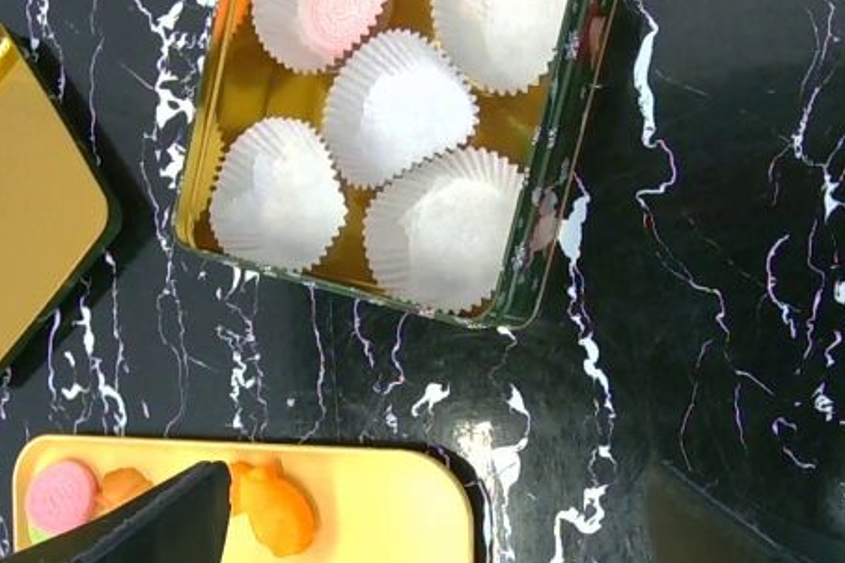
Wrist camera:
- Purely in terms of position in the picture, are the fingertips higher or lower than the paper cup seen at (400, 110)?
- Lower
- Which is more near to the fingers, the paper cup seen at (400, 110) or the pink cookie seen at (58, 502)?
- The paper cup
